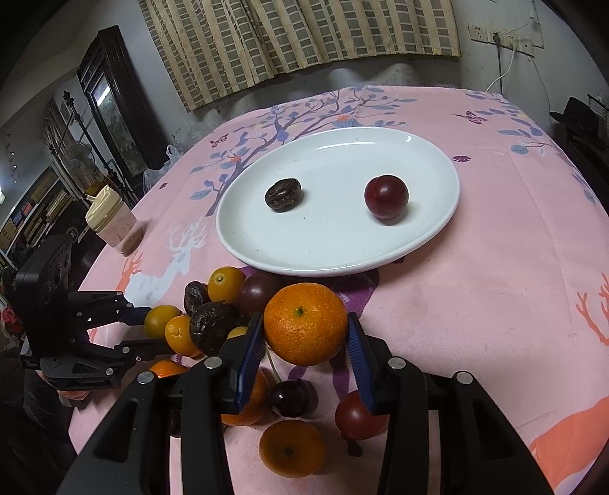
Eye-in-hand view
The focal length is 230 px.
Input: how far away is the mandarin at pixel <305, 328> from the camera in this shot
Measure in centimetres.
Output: I'd say 10.3 centimetres.
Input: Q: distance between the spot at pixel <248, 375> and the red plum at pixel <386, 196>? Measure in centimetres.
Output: Close to 16.4 centimetres.
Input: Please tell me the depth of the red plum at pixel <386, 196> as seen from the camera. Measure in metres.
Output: About 0.179 metres from the camera.
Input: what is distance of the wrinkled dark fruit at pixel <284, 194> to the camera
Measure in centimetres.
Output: About 24.1 centimetres.
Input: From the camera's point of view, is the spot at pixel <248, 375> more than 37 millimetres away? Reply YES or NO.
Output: YES
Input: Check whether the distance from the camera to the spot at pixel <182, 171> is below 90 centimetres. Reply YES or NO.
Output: YES
